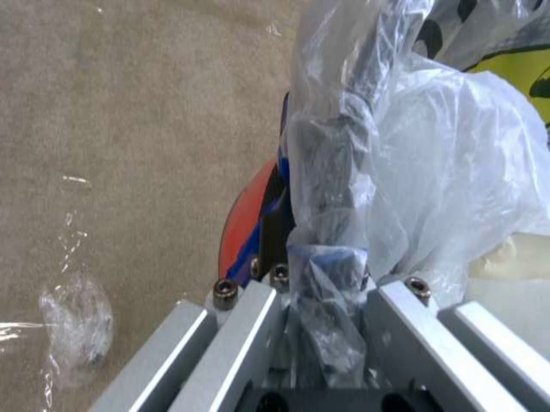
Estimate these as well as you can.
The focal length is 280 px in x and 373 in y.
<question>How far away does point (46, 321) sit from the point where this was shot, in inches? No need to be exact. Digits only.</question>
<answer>14</answer>
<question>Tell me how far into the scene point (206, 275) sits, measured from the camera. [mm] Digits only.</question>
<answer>486</answer>
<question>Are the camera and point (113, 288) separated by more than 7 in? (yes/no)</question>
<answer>yes</answer>
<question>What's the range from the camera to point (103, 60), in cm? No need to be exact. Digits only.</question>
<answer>55</answer>
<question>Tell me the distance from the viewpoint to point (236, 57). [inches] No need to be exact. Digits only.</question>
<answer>28</answer>
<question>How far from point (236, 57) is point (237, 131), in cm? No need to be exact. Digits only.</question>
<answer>18</answer>
